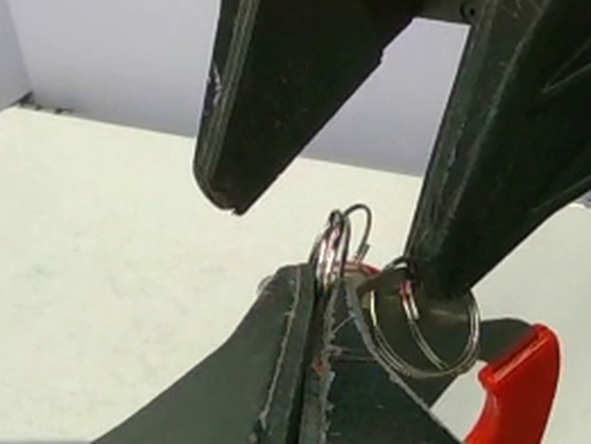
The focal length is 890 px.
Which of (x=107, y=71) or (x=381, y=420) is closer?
(x=381, y=420)

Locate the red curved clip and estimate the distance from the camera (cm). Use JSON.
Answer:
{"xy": [515, 393], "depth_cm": 20.0}

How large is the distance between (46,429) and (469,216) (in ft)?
1.634

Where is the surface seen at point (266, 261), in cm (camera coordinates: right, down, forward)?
(-2.3, 3.1, 72.1)

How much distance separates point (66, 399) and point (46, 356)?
52mm

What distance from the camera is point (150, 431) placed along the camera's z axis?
0.083 meters

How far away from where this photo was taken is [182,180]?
0.840 metres

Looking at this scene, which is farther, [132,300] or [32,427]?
[132,300]

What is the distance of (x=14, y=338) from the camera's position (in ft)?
2.194

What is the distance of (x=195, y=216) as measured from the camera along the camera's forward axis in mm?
785

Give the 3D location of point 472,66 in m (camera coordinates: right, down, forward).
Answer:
(0.030, -0.026, 0.148)

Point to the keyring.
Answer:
[413,318]

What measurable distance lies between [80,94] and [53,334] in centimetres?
42.7

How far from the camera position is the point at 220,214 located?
785 mm

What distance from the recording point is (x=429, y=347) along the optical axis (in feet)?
0.522

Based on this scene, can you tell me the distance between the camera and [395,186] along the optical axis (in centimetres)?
79.5

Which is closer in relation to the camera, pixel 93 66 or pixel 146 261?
pixel 146 261

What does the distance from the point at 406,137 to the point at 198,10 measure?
24.3 centimetres

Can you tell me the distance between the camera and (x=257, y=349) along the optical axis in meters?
0.107
